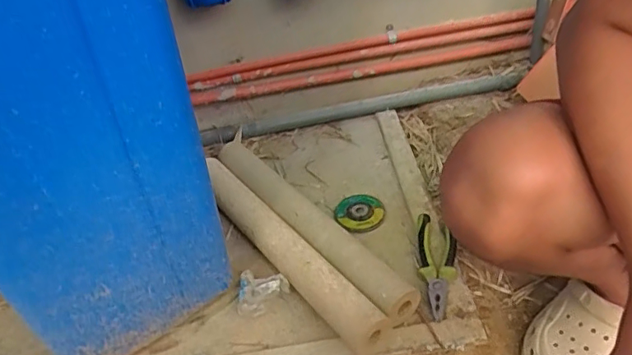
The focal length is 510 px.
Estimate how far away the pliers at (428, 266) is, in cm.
77.1
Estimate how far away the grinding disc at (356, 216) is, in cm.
90.3
